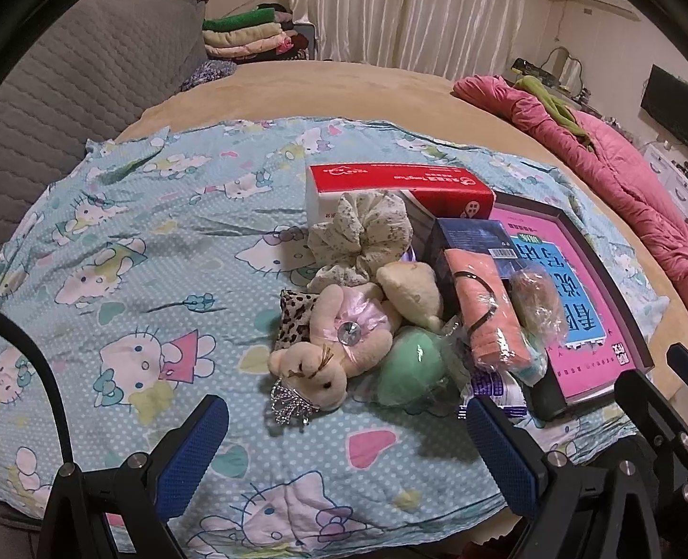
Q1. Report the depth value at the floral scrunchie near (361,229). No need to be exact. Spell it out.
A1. twenty-one centimetres

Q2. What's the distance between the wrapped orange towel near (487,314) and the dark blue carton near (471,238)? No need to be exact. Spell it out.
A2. ten centimetres

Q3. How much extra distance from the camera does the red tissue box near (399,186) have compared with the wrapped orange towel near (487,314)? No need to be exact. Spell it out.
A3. eight centimetres

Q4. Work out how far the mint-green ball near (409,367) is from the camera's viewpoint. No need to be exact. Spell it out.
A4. eighteen centimetres

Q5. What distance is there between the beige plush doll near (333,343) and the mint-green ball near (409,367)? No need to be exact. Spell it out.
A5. five centimetres

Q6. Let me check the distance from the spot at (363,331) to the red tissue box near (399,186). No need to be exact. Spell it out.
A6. thirteen centimetres

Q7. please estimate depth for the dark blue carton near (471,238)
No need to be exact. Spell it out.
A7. twenty-four centimetres

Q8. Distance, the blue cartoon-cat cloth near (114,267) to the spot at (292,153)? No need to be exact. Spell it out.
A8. thirty-two centimetres

